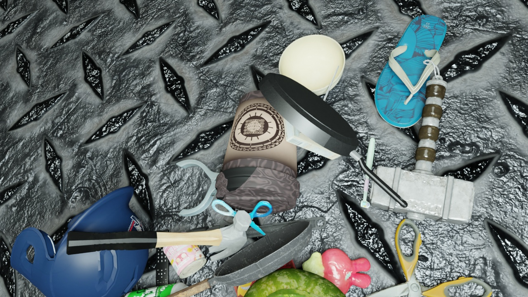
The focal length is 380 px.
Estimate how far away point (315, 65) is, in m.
0.852
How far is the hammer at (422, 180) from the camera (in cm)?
74.7
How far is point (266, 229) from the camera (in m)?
0.808
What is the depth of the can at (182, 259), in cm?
81.7
